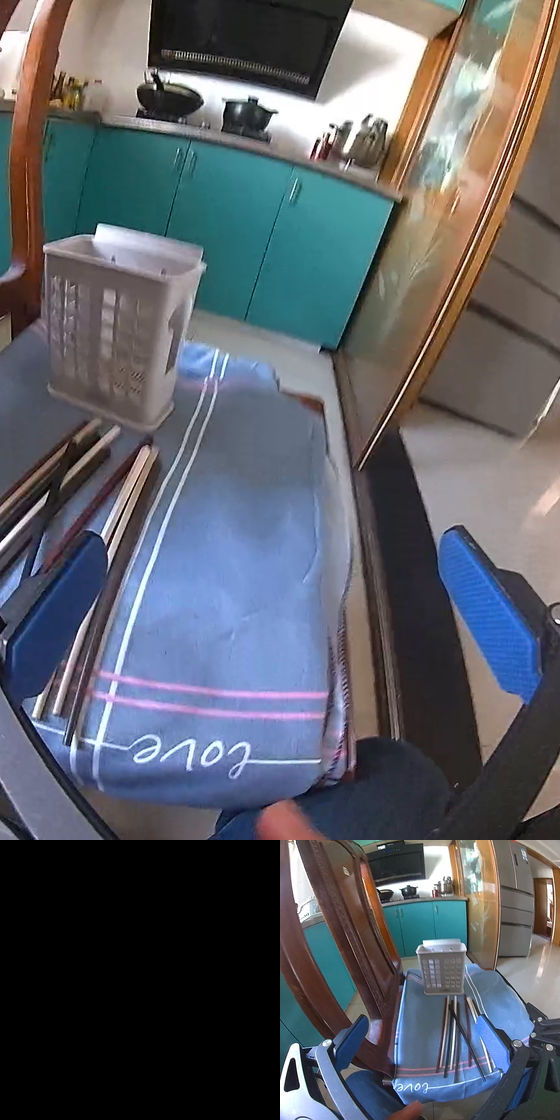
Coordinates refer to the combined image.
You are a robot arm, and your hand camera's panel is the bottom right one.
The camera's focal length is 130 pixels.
What's the distance from my viewpoint to the blue cloth near 421,1034? In mm, please.
Answer:
308 mm
Taking the spot at 483,961 as the closer one, how much farther is the spot at 452,920? In mm, please.
Answer:
228 mm
What's the distance to the fridge near 513,904 from the camera position? In mm, please.
Answer:
1168 mm
Is the spot at 431,919 more in the foreground than the grey perforated utensil holder near 441,969? Write 1 for yes and 0 for no.
Answer:
0
